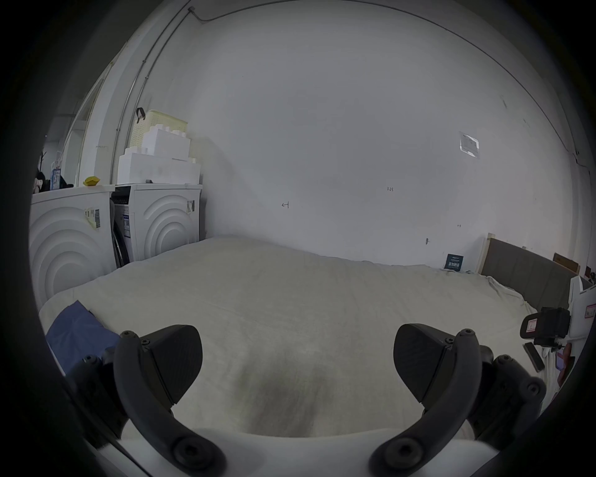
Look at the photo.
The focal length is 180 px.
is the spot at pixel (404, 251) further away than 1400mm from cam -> no
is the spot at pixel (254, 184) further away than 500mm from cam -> yes
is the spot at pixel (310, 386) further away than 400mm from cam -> no
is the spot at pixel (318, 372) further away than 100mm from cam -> yes
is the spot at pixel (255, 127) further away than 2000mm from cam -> no
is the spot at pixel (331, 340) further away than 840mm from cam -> no
